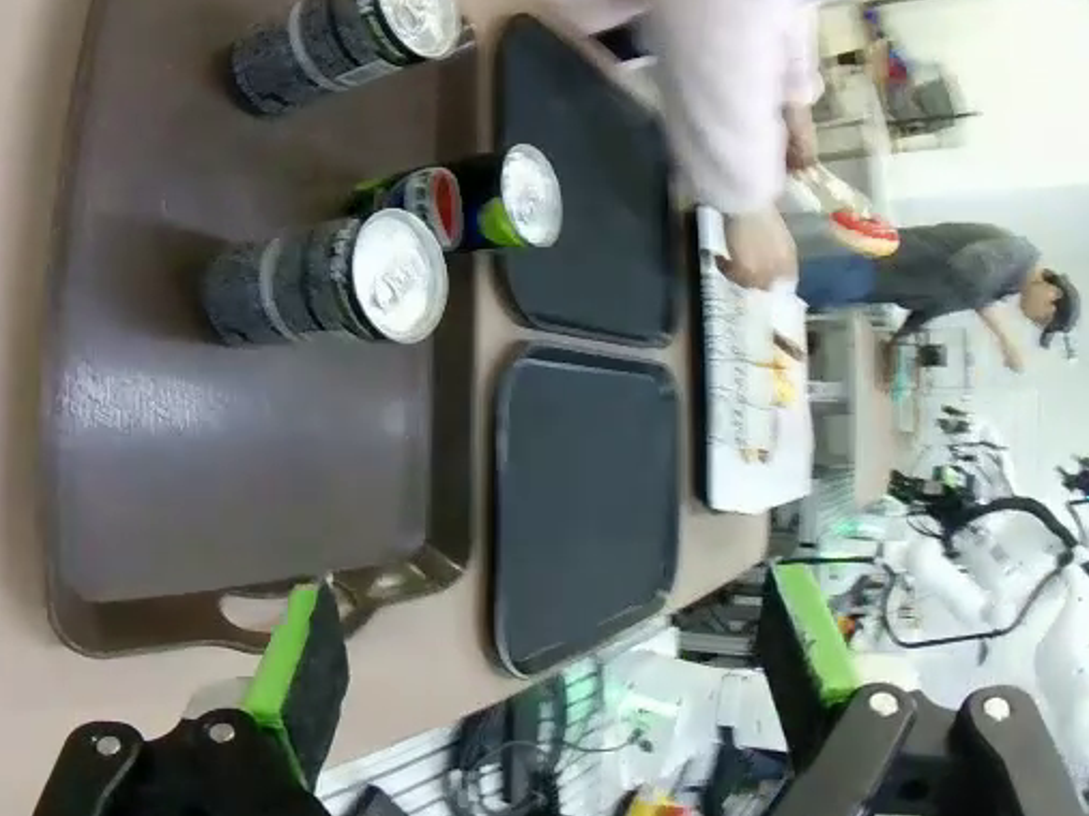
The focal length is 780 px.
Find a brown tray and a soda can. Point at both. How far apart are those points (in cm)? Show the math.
Brown tray: at (215, 471), depth: about 36.4 cm
Soda can: at (510, 187), depth: about 37.7 cm
Gap in the image plane: about 20.1 cm
Depth gap = 37.7 - 36.4 = 1.3 cm
Straight-line distance = sqrt(gap in the image plane^2 + depth gap^2) = sqrt(20.1^2 + 1.3^2) = 20.1 cm
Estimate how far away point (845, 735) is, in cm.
7.7
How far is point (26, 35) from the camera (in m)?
0.285
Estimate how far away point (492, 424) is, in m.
0.554
